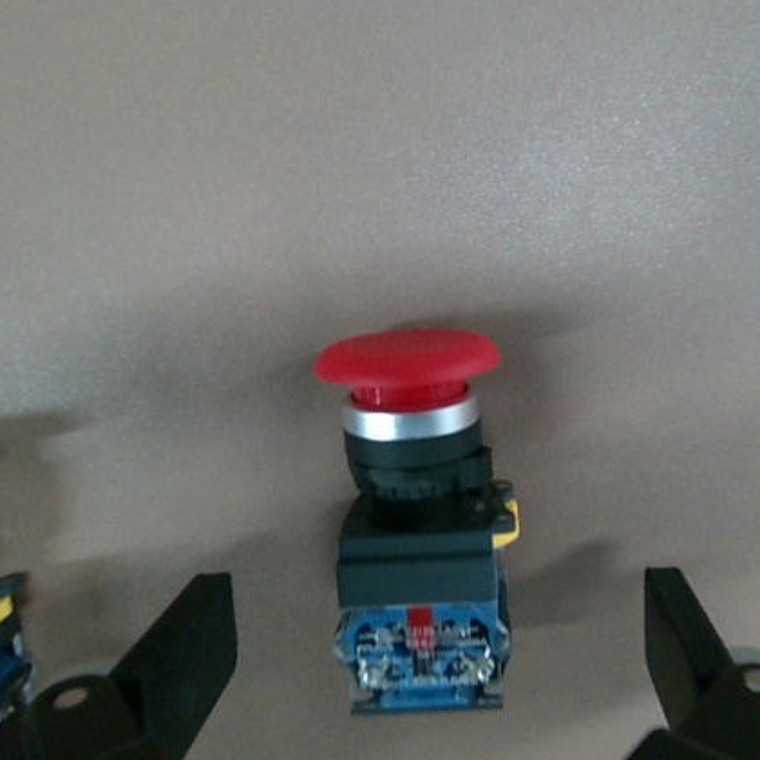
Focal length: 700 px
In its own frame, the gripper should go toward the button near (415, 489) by four millimetres to the left and twenty-eight millimetres up.
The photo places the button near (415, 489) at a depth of one hundred forty-eight millimetres.
